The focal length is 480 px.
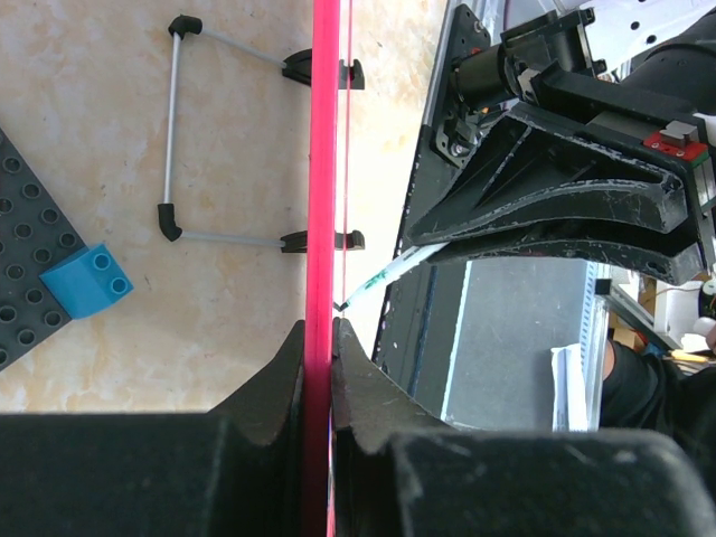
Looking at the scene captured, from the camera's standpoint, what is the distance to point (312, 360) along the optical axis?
0.345 ft

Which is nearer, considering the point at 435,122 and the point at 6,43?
the point at 6,43

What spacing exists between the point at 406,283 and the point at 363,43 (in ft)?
0.79

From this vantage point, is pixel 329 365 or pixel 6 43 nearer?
pixel 329 365

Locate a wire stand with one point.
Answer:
(170,124)

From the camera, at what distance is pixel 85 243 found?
28.3 cm

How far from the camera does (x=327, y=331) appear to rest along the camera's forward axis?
4.35 inches

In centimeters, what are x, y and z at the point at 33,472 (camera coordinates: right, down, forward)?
(-2.1, 1.3, 3.0)

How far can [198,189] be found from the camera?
0.34 m

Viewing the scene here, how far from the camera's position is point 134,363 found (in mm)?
302

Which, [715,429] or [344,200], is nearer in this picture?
[344,200]

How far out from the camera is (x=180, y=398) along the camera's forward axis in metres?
0.32

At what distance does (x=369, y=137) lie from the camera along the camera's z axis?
1.557ft

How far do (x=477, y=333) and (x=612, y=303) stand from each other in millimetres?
432

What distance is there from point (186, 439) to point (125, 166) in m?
0.31

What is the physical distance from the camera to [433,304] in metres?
0.53

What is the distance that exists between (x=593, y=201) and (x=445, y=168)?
37.3 cm

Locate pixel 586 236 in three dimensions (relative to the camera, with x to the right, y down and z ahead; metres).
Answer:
(0.100, -0.014, 0.221)
